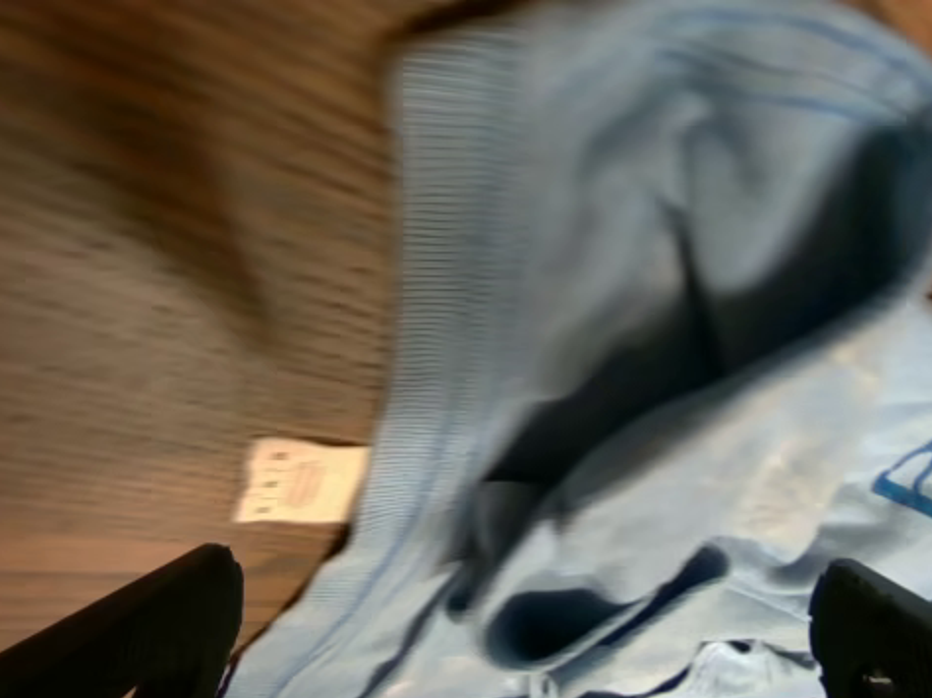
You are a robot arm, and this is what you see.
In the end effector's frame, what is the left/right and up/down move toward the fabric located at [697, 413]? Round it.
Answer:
0.03 metres right, 0.01 metres up
